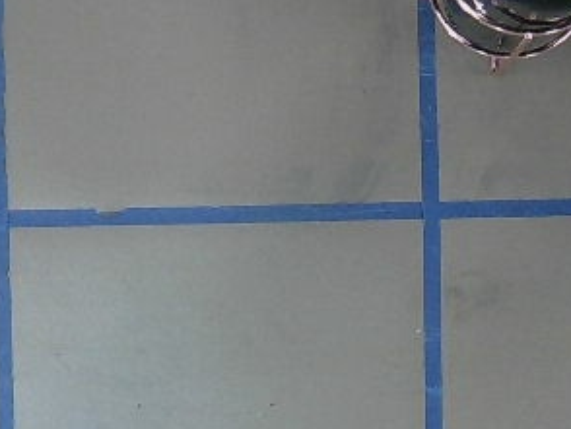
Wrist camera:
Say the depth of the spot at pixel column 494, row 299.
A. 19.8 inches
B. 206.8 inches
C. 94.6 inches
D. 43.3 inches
A
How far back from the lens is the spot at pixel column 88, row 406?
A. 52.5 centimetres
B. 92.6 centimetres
A
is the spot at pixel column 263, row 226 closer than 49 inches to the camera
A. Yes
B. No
A
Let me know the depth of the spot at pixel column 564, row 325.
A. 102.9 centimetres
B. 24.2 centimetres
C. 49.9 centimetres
C
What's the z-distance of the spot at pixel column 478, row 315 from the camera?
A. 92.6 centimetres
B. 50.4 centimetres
B
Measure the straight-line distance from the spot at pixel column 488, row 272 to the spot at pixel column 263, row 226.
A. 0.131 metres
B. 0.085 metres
A
